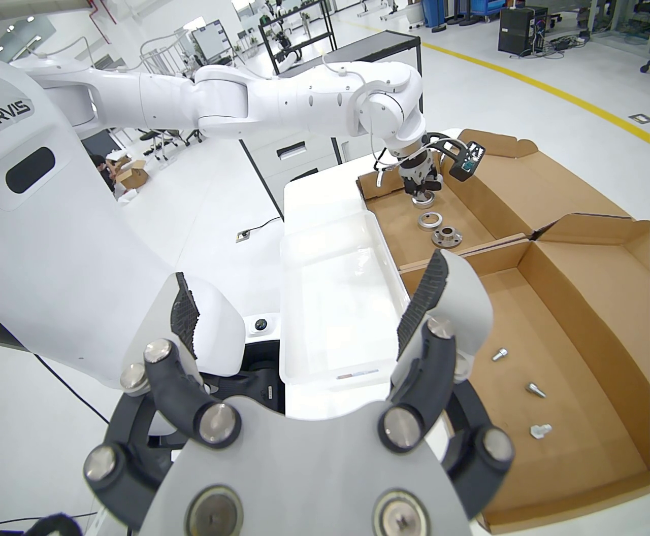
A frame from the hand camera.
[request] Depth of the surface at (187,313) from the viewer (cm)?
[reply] 9.6 centimeters
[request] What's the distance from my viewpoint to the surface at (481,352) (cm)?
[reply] 34.5 centimeters
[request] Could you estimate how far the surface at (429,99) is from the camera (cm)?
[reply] 254.5 centimeters
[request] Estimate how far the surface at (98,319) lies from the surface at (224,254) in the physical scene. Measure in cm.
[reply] 174.2 centimeters
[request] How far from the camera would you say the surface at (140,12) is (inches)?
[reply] 156.6 inches
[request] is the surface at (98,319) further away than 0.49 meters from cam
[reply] no
